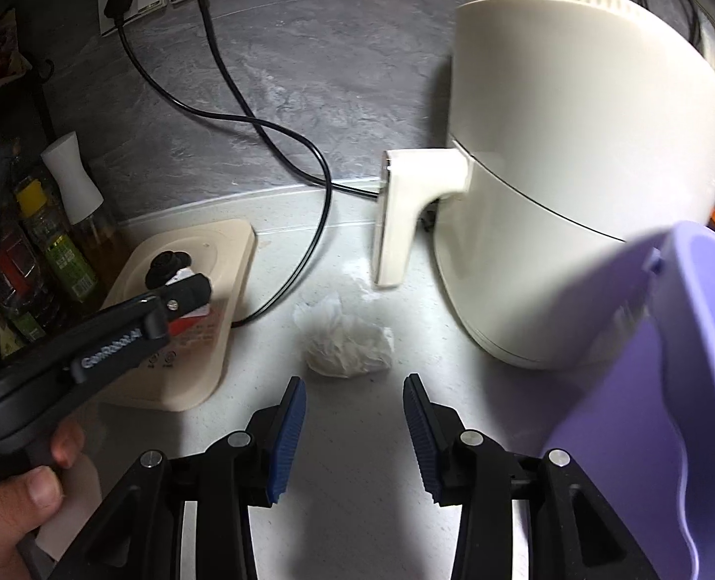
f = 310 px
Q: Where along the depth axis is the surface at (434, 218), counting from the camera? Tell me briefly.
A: About 13.5 inches from the camera.
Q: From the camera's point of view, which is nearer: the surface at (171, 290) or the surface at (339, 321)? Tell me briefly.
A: Pretty sure it's the surface at (171, 290).
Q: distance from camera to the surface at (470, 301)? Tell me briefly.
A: Looks like 8.4 inches.
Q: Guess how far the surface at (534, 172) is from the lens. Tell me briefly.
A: Close to 4.8 inches.
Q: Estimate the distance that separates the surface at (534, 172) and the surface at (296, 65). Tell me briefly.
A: Approximately 9.4 inches.
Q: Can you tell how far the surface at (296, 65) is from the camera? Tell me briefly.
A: About 9.1 inches from the camera.
